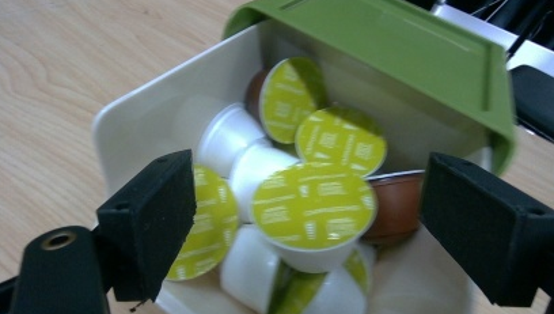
**Depth of the white box at (132, 121) from the viewer? A rough figure will do.**
Approx. 117 mm.

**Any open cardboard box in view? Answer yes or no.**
No.

